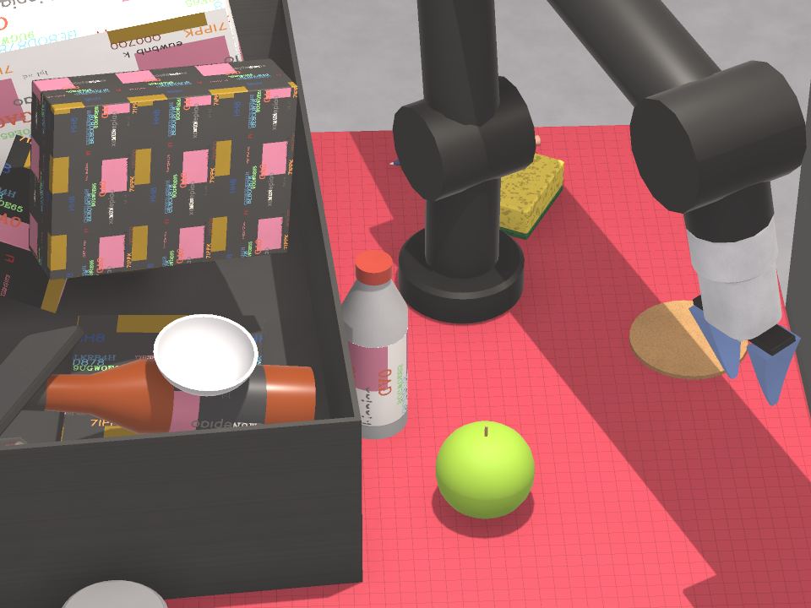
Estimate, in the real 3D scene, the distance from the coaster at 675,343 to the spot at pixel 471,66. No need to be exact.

1 ft

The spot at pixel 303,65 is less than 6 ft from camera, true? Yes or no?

no

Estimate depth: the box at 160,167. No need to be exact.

8 ft

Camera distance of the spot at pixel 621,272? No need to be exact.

9 ft

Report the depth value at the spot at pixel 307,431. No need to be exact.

7 ft

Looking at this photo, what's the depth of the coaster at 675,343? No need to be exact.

8 ft

